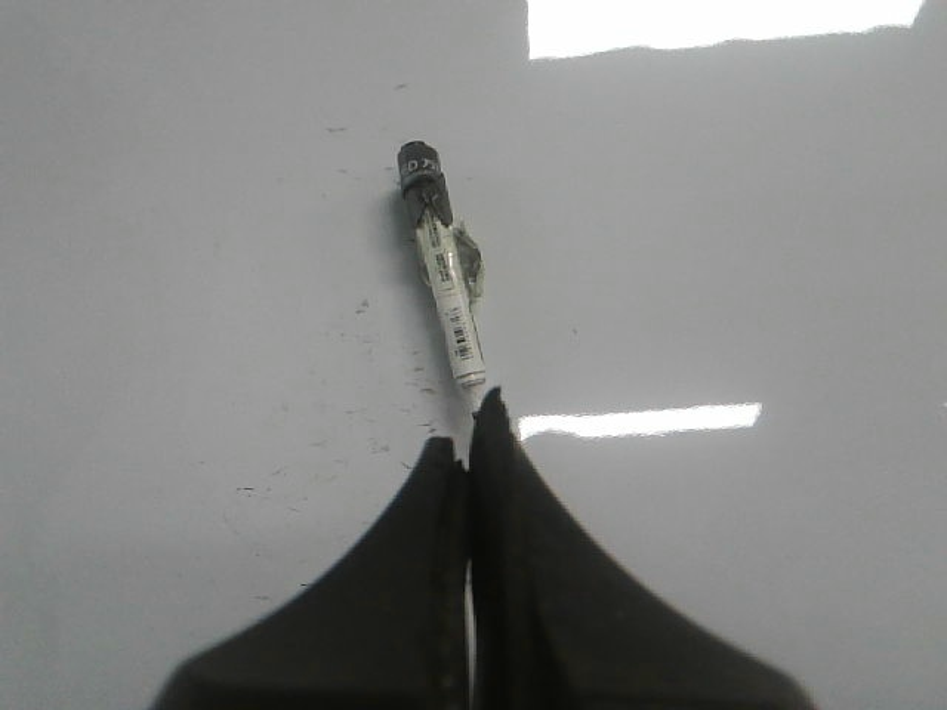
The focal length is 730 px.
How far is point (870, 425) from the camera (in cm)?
33.9
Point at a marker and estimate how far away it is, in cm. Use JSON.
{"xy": [449, 255], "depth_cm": 32.9}
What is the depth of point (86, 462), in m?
0.334
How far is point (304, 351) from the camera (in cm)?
34.4
